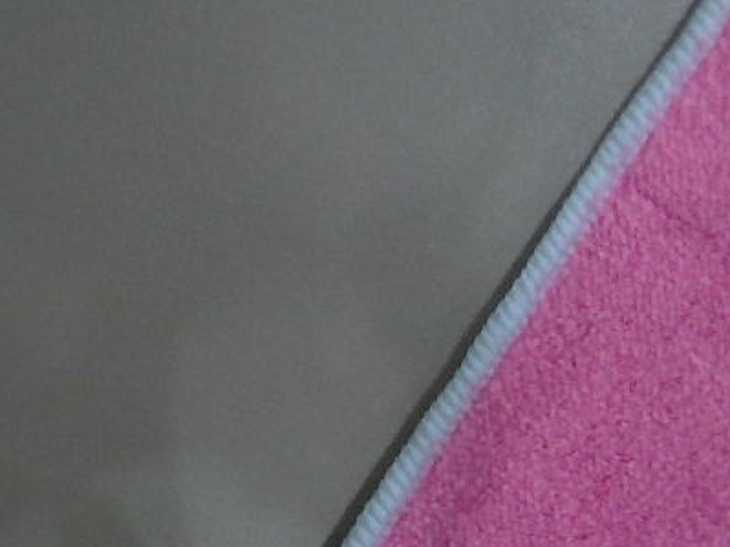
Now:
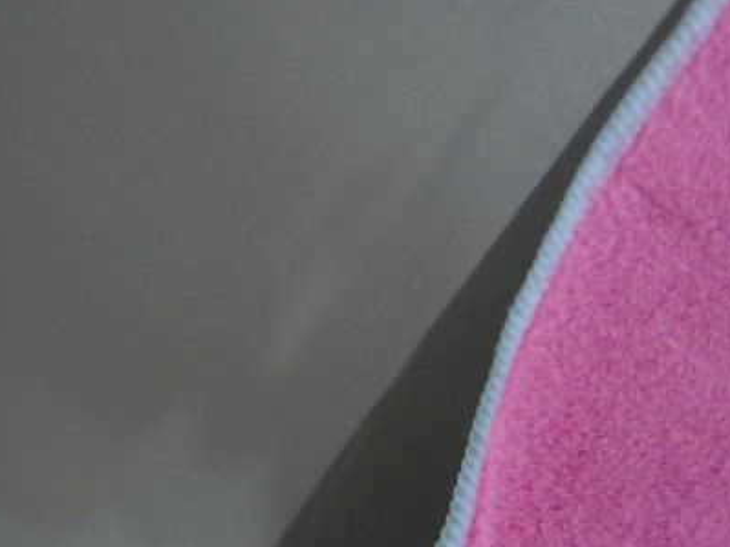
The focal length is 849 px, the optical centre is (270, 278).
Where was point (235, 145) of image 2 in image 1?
[316, 280]
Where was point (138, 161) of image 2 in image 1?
[204, 307]
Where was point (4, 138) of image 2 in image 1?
[48, 289]
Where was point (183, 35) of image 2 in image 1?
[252, 159]
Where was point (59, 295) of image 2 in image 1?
[117, 467]
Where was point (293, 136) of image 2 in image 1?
[384, 266]
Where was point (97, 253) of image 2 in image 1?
[161, 415]
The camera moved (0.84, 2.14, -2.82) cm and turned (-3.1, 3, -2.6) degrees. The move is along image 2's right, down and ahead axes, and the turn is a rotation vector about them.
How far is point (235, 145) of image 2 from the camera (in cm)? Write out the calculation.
Same point in image 1: (316, 280)
Lens distortion: small
Corrected for the turn = (316, 280) rotated by (3.1, -3, 2.6) degrees = (272, 235)
Shift in y = 235 − 145 = 90 px
Pixels from centre = 235 − 278 = -43 px
Depth = (focal length × move down − pixels from centre × move ahead) / shift = (849 × 2.14 − (-43) × (-2.82)) / 90 = (1816.86 − 121.26) / 90 = 1695.6 / 90 = 18.8 cm
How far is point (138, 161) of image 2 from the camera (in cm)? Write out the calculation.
Same point in image 1: (204, 307)
Lens distortion: small
Corrected for the turn = (204, 307) rotated by (3.1, -3, 2.6) degrees = (159, 257)
Shift in y = 257 − 161 = 96 px
Pixels from centre = 257 − 278 = -21 px
Depth = (focal length × move down − pixels from centre × move ahead) / shift = (849 × 2.14 − (-21) × (-2.82)) / 96 = (1816.86 − 59.22) / 96 = 1757.64 / 96 = 18.3 cm
